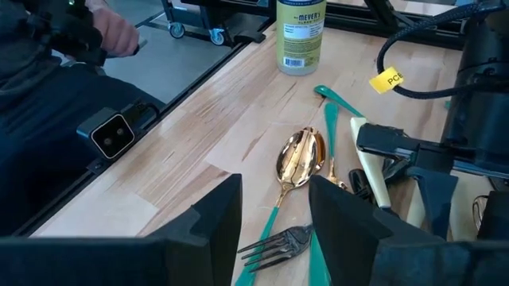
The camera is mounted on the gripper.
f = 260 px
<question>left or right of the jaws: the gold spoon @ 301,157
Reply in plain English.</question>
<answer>To bring the tool in line with the gold spoon @ 301,157, nudge it right.</answer>
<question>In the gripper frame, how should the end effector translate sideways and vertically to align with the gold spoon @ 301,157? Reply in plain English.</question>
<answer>In the gripper's frame, pointing the fingers straight at the gold spoon @ 301,157 calls for a shift of 3.9cm to the right and 5.7cm down.</answer>
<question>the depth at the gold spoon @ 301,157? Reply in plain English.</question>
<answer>In this image, the depth of the gold spoon @ 301,157 is roughly 27.3cm.</answer>
